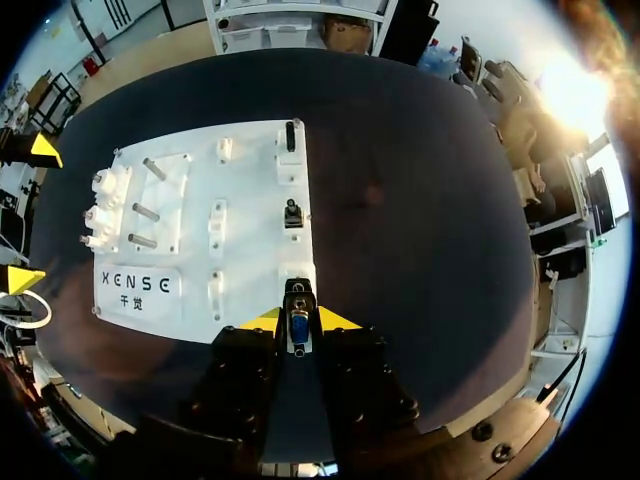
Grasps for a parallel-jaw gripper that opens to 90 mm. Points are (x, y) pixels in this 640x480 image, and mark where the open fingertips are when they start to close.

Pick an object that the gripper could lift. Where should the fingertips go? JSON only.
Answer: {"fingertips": [[211, 152], [239, 149]]}

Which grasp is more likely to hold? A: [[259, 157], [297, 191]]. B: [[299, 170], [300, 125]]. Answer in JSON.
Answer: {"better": "B", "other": "slips"}

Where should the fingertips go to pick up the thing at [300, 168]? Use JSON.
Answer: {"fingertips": [[272, 150], [308, 146]]}

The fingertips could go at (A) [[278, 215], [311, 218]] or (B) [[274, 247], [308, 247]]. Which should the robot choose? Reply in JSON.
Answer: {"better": "A", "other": "misses"}

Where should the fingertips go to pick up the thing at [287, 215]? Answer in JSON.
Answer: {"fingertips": [[274, 216], [314, 217]]}

